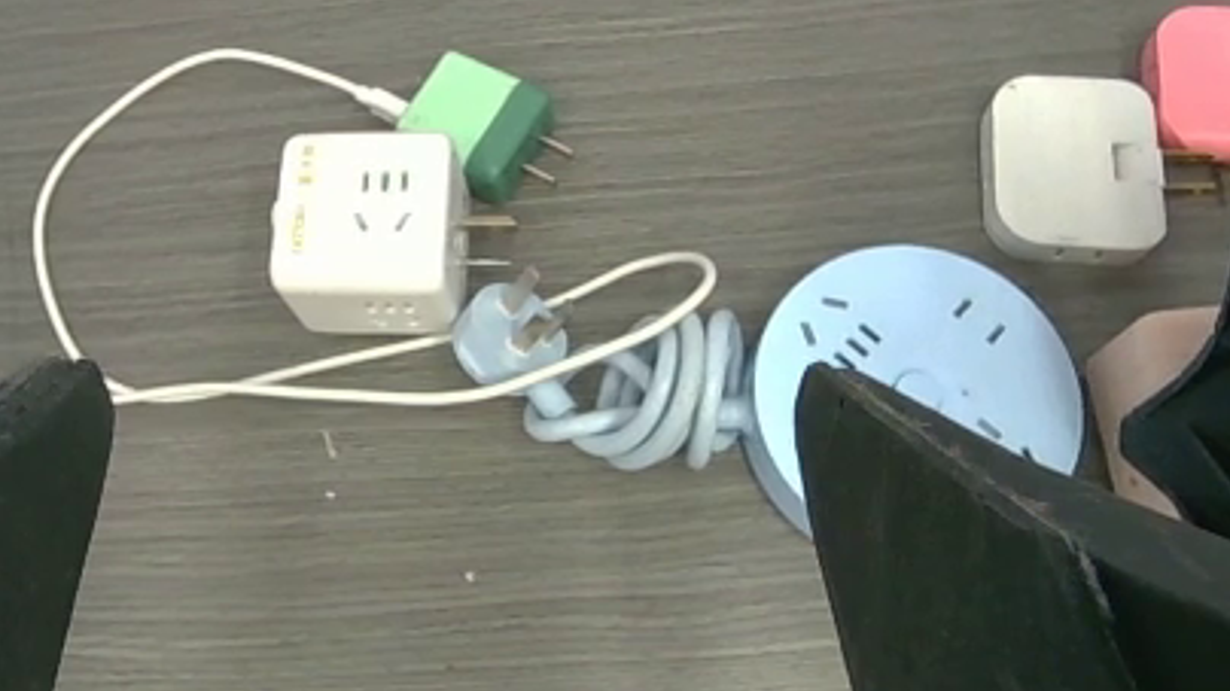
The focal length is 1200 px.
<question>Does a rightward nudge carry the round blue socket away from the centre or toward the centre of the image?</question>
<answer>away from the centre</answer>
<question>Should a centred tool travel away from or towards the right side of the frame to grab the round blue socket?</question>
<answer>towards</answer>
